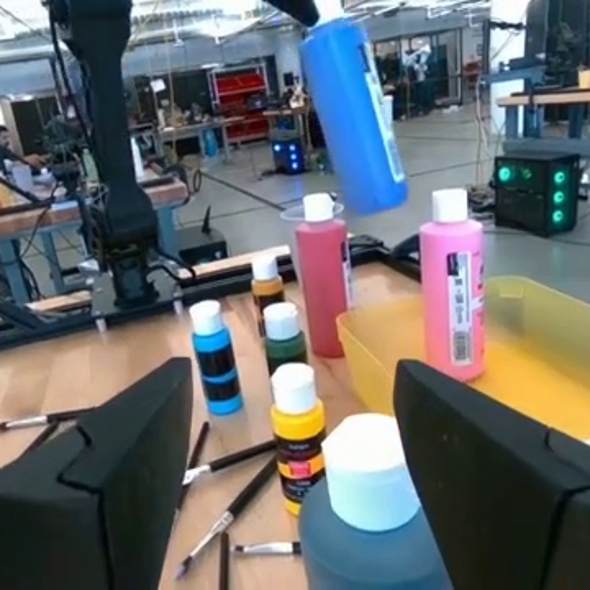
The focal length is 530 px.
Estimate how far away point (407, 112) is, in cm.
527.4
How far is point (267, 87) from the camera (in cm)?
528.7
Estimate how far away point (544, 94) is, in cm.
329.3
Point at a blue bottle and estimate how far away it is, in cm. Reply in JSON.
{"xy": [338, 51], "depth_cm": 37.3}
